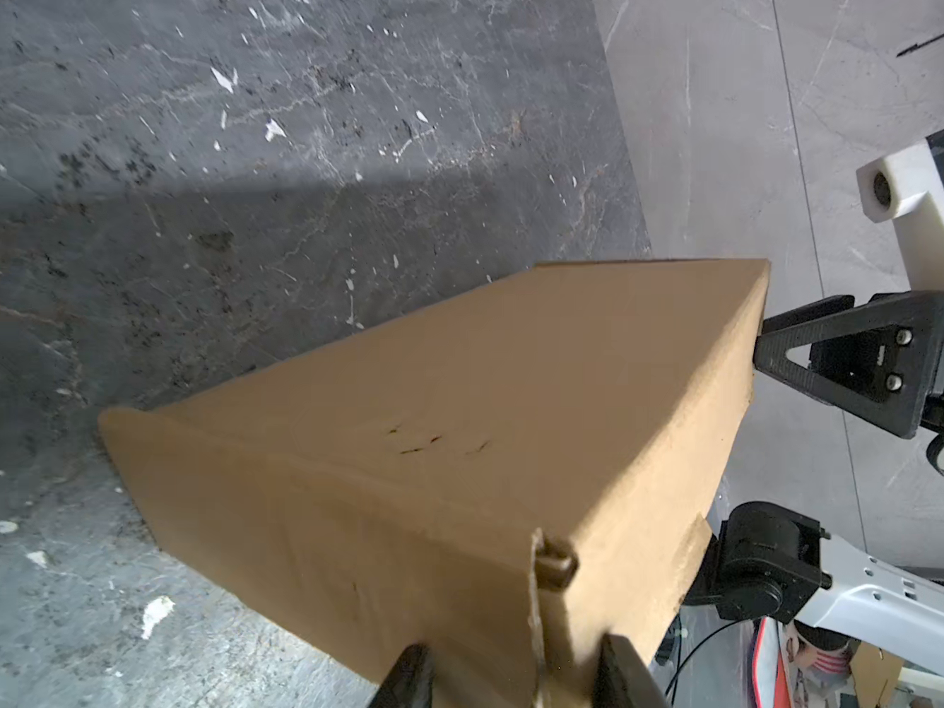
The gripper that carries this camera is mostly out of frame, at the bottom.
The gripper is lined up with the cardboard at (x=451, y=484) once it moves 0.4 inches left and 1.4 inches up.
The distance from the camera to the cardboard at (x=451, y=484) is 3.5 inches.
